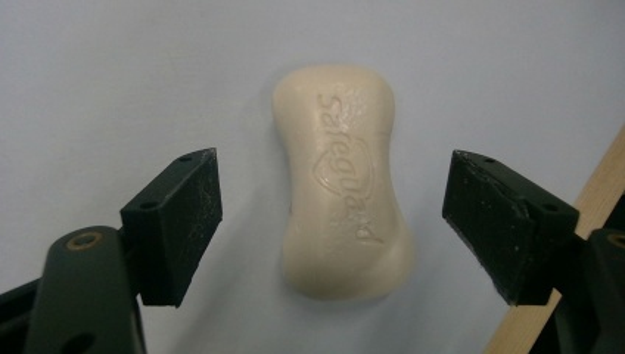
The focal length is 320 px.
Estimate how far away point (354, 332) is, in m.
0.14
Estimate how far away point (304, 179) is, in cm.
11.6
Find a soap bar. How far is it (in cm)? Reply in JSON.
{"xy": [348, 247], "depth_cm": 11.0}
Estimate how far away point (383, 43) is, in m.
0.16
